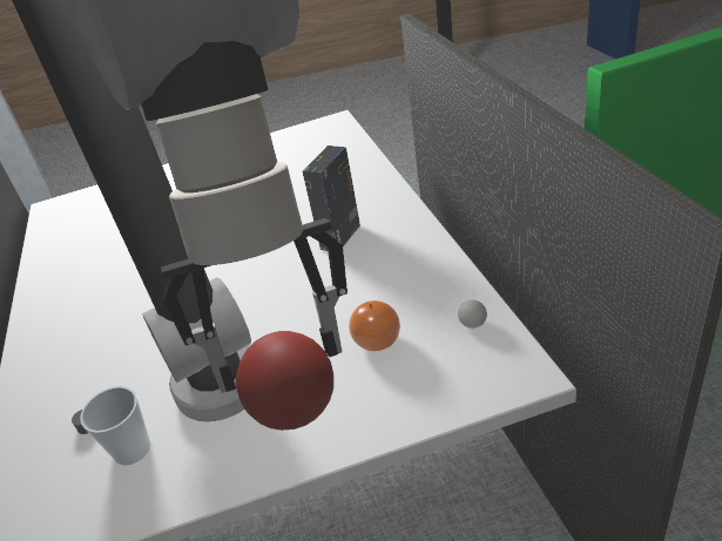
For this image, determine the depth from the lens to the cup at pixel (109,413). The cup at pixel (109,413) has a depth from the camera of 90.2 centimetres.
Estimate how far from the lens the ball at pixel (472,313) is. The distance between the lens and the ball at pixel (472,313) is 98.1 centimetres.
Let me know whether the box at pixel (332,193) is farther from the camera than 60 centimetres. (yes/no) Yes.
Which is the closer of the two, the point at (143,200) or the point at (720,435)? Of the point at (143,200) and the point at (720,435), the camera is closer to the point at (143,200).
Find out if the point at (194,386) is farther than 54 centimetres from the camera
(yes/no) Yes.
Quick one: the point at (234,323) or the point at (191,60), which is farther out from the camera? Between the point at (234,323) and the point at (191,60), the one that lies farther from the camera is the point at (234,323).
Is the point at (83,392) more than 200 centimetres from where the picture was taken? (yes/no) No.
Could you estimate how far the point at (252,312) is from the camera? Seen from the camera, the point at (252,312) lies at a depth of 111.0 centimetres.
